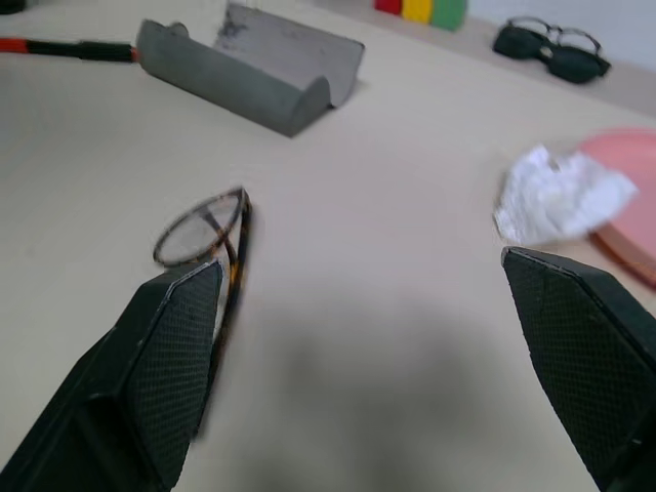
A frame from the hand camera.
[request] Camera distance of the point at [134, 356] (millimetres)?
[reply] I'd estimate 61 millimetres.
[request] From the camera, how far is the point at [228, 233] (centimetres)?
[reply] The camera is 21.3 centimetres from the point at [228, 233].
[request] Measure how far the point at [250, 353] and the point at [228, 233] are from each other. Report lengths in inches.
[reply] That's roughly 2.8 inches.
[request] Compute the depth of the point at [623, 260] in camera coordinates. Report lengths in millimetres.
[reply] 235 millimetres.
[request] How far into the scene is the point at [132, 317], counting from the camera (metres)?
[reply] The depth is 0.068 metres.
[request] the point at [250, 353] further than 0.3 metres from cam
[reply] nope
